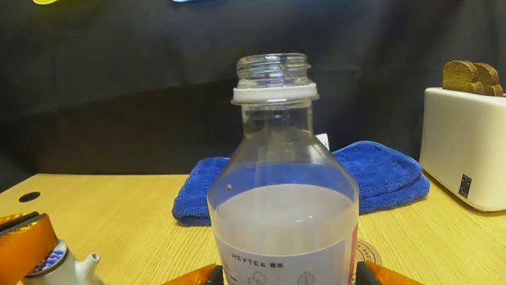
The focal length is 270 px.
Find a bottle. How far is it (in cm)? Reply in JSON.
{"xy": [284, 190], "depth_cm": 8.8}
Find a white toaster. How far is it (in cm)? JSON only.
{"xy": [485, 130], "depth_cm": 26.0}
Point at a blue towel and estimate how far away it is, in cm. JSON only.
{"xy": [386, 173], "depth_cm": 36.4}
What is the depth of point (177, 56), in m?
0.408
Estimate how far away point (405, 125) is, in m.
0.483
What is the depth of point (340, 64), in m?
0.436
